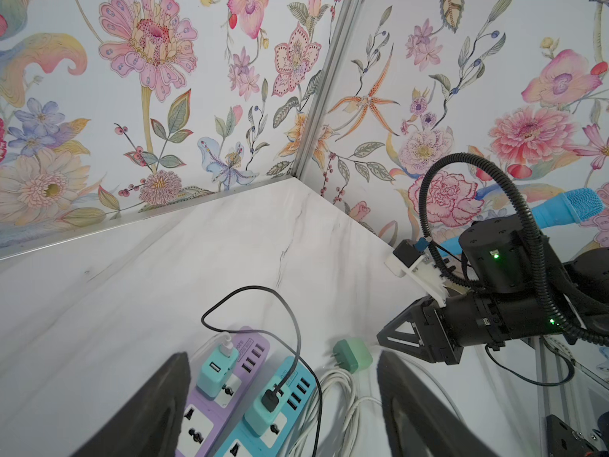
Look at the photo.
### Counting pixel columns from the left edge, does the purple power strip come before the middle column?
Yes.

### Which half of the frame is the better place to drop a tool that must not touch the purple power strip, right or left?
Right.

